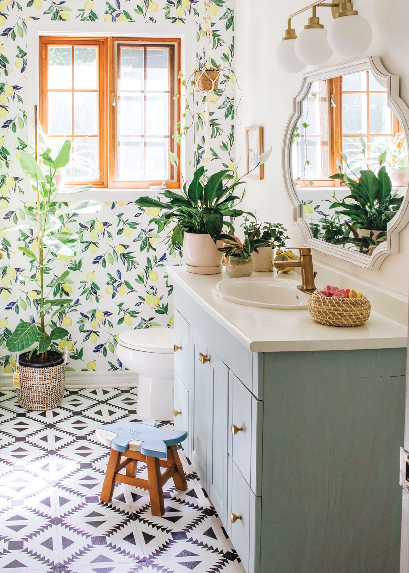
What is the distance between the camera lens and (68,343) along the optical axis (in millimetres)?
3785

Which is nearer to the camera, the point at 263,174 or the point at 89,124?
the point at 263,174

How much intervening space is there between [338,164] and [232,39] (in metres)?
1.81

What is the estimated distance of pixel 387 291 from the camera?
1960 millimetres

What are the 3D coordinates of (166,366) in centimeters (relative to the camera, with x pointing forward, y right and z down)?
(321, -20, 42)

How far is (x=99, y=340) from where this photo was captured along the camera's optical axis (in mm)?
3807

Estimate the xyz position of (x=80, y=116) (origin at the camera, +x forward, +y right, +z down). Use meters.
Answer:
(3.71, -0.76, -1.03)

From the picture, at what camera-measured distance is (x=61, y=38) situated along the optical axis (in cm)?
361

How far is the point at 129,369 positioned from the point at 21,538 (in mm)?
1393

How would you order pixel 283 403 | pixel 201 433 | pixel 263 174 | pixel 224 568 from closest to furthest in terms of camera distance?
pixel 283 403
pixel 224 568
pixel 201 433
pixel 263 174

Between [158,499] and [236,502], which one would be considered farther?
[158,499]

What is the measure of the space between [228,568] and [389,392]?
852mm

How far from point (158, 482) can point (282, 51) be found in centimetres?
177

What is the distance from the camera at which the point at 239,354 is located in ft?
6.14

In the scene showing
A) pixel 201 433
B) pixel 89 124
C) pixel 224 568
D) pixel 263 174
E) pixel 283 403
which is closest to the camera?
pixel 283 403

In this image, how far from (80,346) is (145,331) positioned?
55 cm

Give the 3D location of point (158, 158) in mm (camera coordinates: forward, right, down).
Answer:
(3795, -289, -798)

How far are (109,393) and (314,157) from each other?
6.67 ft

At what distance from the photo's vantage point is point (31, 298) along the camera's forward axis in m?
3.71

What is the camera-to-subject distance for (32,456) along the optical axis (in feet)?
9.42

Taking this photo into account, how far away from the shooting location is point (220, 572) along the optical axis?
2035mm

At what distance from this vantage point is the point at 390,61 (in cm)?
189

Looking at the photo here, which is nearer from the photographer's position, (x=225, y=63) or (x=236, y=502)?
(x=236, y=502)
